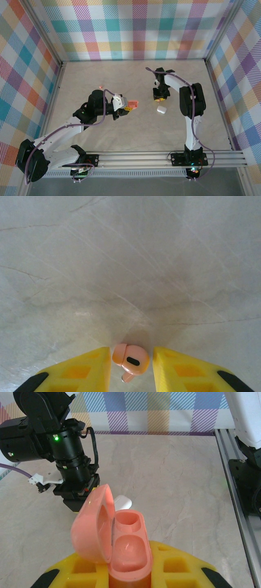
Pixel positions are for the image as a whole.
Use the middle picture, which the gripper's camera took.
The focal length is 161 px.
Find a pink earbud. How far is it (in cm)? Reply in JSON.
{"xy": [130, 359], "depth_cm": 9.4}
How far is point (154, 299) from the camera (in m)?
0.08
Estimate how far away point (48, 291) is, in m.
0.09
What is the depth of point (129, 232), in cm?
6.8
